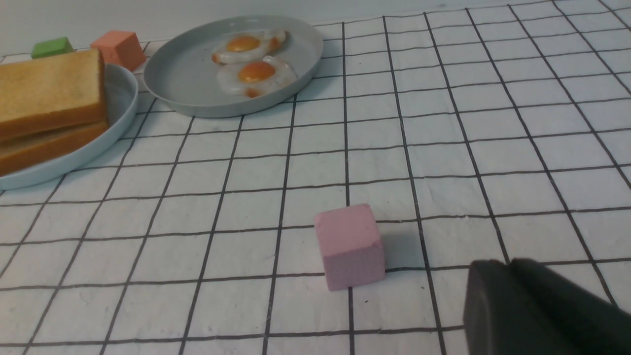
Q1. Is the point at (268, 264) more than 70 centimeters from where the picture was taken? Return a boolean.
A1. False

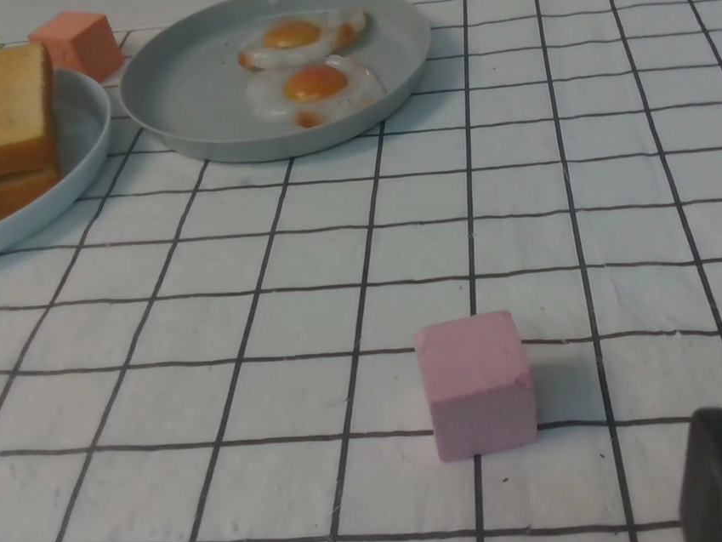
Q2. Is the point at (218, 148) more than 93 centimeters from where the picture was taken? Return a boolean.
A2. False

